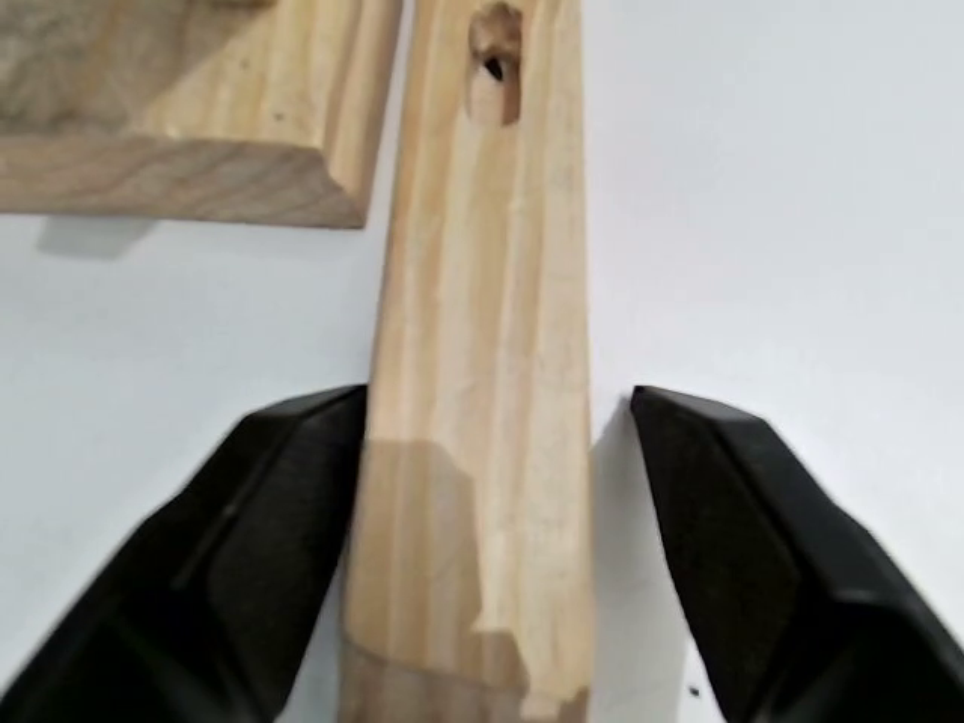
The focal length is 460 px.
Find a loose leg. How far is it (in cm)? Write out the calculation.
Location: (479, 303)
Edge pixels: (372, 361), (588, 361)
Apparent size = 588 - 372 = 216 px
Real size: about 3.7 cm
Depth = focal length * real size / apparent size = 460 * 3.7 / 216 = 7.9 cm
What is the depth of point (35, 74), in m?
0.086
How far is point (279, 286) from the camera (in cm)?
10.2
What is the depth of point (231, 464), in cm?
6.4
